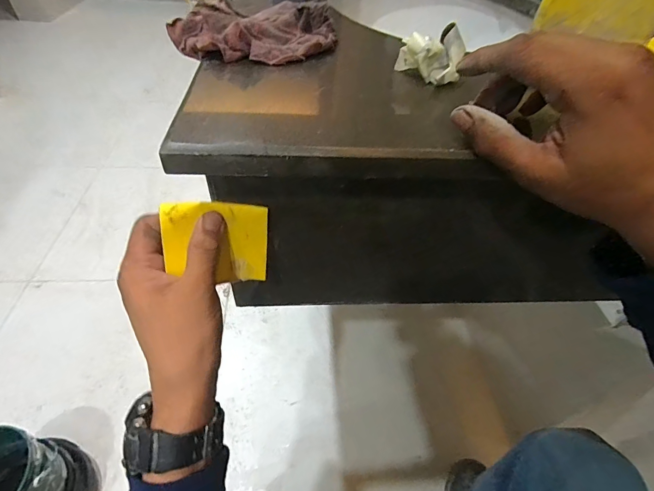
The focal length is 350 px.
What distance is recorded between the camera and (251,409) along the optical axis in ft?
2.864

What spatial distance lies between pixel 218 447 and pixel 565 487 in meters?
0.363

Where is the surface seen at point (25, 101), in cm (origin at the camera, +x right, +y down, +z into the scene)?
(-159.4, -76.3, 187.6)

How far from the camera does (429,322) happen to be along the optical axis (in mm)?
1033

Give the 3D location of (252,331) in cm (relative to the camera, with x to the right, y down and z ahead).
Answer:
(-21.9, 25.3, 104.7)

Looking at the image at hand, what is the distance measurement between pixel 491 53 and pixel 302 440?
0.876 metres

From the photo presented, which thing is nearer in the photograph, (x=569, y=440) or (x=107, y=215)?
(x=569, y=440)

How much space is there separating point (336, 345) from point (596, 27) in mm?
882

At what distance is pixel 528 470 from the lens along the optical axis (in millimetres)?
425

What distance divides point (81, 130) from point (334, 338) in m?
1.650

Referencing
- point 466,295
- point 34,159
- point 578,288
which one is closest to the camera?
point 578,288

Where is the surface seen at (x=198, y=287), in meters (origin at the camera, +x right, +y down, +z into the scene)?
(-0.089, 0.029, 0.245)

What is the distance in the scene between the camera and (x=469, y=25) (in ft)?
2.207

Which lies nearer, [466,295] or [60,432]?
[466,295]

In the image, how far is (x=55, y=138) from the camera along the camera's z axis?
1677 millimetres

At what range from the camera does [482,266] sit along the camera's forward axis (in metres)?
0.366

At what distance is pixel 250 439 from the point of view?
828 millimetres

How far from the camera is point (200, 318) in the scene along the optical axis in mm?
242

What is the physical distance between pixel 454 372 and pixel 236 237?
2.956 ft

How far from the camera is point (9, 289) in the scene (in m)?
1.104

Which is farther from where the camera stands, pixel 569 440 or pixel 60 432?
pixel 60 432

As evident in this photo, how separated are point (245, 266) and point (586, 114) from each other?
0.807 feet

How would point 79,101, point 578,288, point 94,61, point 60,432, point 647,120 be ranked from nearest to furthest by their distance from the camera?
point 647,120 < point 578,288 < point 60,432 < point 79,101 < point 94,61
